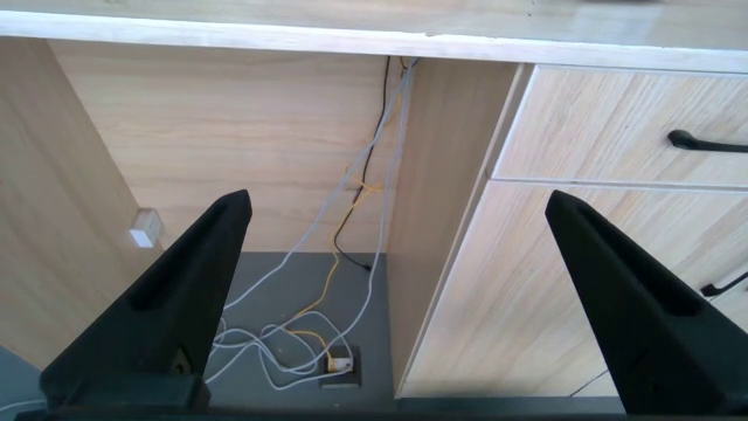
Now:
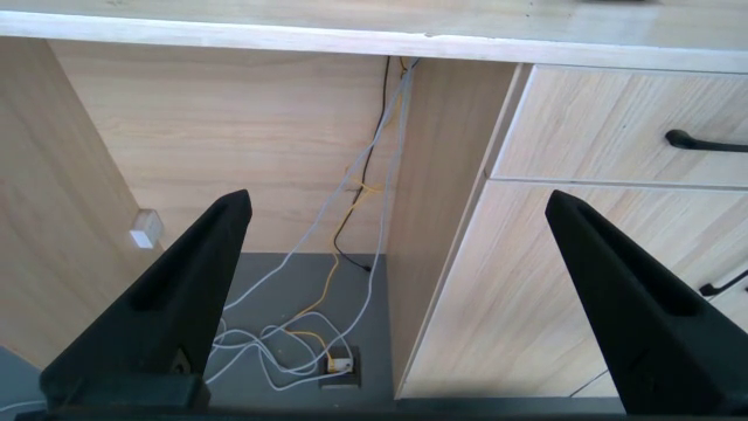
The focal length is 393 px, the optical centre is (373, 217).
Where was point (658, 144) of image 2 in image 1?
[660, 144]
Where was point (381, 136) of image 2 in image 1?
[382, 135]
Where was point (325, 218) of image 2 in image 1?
[325, 217]
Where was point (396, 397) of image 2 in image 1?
[396, 396]
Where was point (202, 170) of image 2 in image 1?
[202, 169]
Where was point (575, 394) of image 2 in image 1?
[575, 394]
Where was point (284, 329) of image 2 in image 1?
[284, 328]
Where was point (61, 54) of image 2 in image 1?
[60, 53]
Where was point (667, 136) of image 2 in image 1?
[670, 136]
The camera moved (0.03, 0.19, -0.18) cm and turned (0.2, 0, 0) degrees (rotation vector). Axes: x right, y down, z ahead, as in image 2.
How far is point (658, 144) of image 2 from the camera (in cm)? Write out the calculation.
In image 1: (660, 144)
Lens distortion: small
Without the rotation = (660, 144) rotated by (-0.2, 0, 0) degrees = (660, 145)
Parallax in x = 660 − 658 = 2 px, too small to triangulate
Estimated depth ≈ 38.6 cm
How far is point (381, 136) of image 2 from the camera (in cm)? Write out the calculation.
In image 1: (382, 135)
Lens distortion: small
Without the rotation = (382, 135) rotated by (-0.2, 0, 0) degrees = (382, 136)
Parallax in x = 382 − 381 = 1 px, too small to triangulate
Estimated depth ≈ 96.7 cm
